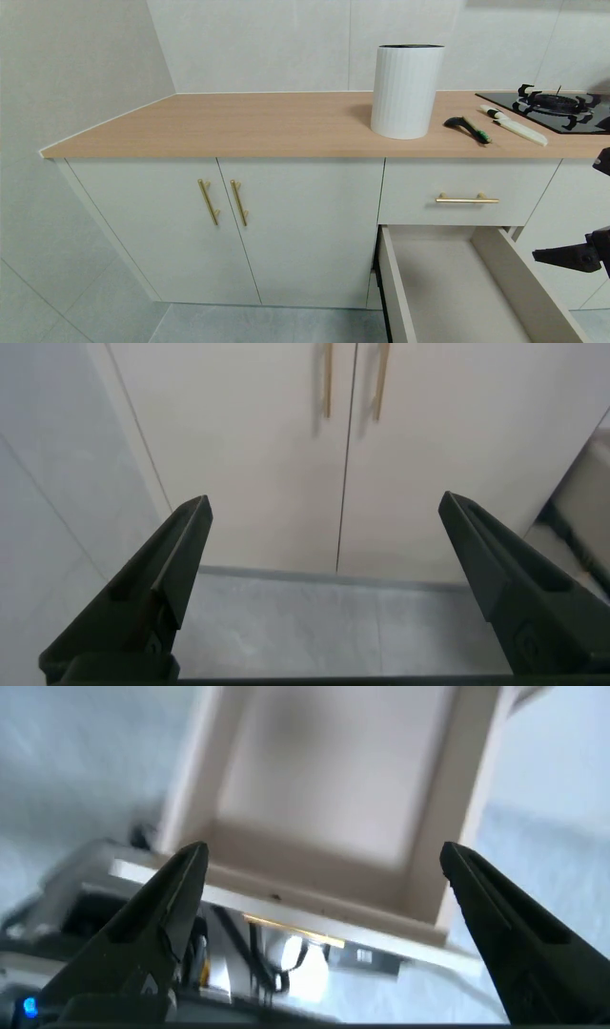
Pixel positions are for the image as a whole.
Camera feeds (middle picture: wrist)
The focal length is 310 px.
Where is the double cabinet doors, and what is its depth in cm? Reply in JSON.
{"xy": [430, 467], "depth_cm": 57.4}
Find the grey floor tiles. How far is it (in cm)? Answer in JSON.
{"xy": [314, 619], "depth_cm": 84.0}
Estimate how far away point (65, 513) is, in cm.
48.1
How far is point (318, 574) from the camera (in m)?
0.824
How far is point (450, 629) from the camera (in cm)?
81.1
